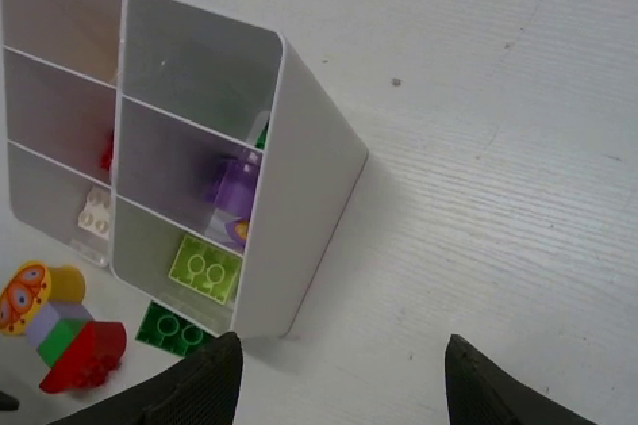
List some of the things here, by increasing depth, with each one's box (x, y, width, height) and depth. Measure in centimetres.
green toy block: [135, 302, 79, 55]; 33.9 cm
green toy block: [169, 236, 73, 69]; 35.3 cm
red toy block: [39, 321, 88, 73]; 36.9 cm
green toy block: [38, 319, 50, 48]; 37.5 cm
purple toy block: [26, 302, 67, 46]; 38.1 cm
white toy brick: [78, 187, 34, 54]; 38.6 cm

